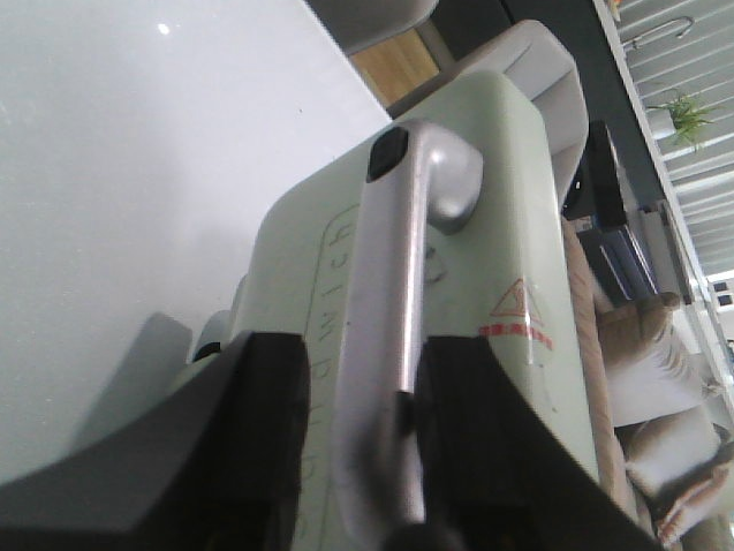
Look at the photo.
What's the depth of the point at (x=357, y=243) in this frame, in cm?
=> Approximately 16.4 centimeters.
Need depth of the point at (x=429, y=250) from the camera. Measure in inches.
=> That's 8.1 inches.
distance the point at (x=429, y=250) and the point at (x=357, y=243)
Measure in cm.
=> It comes to 5.0 centimeters.
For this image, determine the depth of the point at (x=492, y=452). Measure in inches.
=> Maybe 3.4 inches.
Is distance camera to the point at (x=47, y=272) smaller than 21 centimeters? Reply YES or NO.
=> NO
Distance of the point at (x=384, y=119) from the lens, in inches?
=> About 27.5 inches from the camera.
